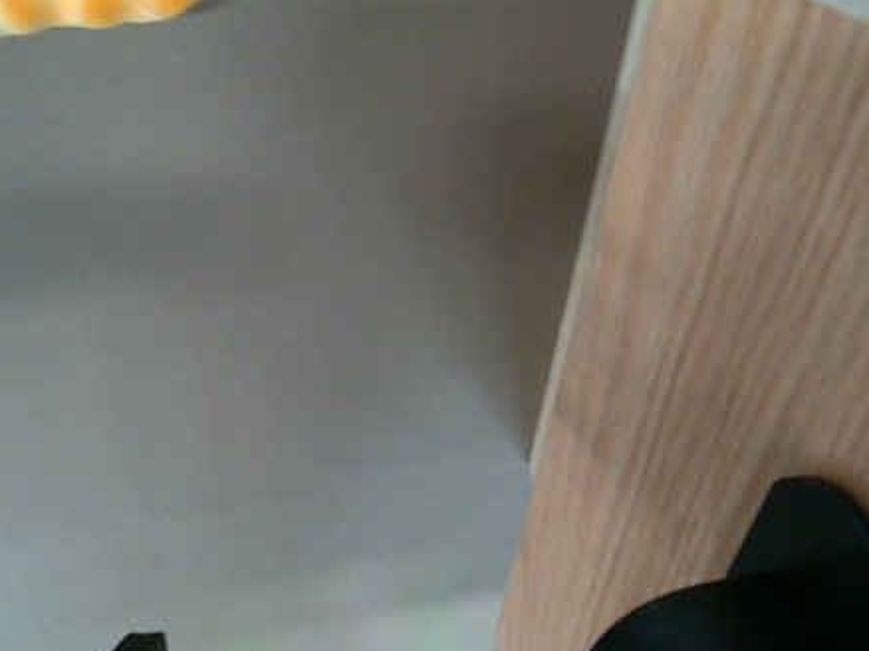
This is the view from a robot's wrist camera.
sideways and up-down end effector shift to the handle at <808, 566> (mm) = 77 right, then 19 up
